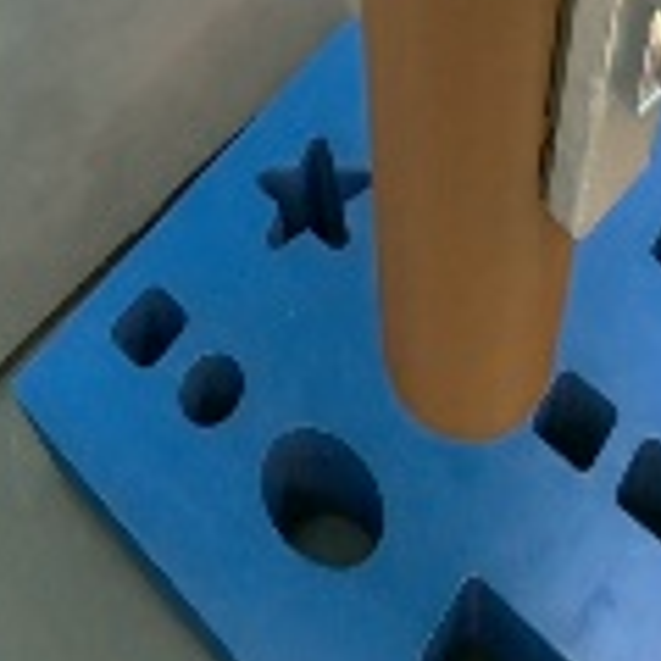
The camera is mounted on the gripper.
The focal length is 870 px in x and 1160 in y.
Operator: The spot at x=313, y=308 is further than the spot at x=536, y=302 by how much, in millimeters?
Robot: Around 158 mm
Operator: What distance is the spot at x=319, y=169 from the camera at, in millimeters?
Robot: Around 364 mm
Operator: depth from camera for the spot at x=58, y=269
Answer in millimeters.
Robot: Around 392 mm
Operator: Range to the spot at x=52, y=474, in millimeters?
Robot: Around 363 mm
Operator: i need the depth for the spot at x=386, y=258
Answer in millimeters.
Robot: Around 168 mm
